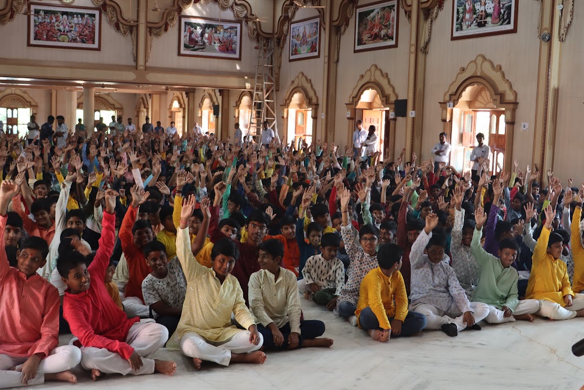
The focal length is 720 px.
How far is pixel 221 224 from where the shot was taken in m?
5.79

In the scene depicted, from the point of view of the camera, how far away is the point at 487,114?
45.5 feet

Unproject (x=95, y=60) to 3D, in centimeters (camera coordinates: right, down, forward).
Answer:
(-516, -353, 1914)

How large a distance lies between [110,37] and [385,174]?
11.6m

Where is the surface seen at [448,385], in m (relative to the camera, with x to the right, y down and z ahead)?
(0.89, 1.09, 4.03)

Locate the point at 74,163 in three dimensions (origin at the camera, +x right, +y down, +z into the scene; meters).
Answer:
(-2.07, -0.30, 6.90)

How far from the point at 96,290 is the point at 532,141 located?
974 cm

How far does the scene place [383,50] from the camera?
53.0ft

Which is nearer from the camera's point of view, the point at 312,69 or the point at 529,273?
the point at 529,273

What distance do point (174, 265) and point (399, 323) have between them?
5.38ft

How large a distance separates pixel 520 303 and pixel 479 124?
907 centimetres

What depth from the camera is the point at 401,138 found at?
15.5 m

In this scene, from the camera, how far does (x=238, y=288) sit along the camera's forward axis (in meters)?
4.52

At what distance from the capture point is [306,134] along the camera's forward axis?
19.4 meters

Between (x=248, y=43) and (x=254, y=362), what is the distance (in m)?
17.0

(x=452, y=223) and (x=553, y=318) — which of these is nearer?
(x=553, y=318)

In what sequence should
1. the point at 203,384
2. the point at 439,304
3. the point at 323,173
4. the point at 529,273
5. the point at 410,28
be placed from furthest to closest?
the point at 410,28, the point at 323,173, the point at 529,273, the point at 439,304, the point at 203,384

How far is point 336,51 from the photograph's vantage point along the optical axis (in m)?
17.9

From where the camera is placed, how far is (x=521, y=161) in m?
12.6

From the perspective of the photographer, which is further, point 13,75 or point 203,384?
point 13,75

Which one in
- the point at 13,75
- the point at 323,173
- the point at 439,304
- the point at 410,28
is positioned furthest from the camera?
the point at 13,75

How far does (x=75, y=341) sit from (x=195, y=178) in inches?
162

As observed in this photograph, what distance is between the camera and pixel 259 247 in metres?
5.23
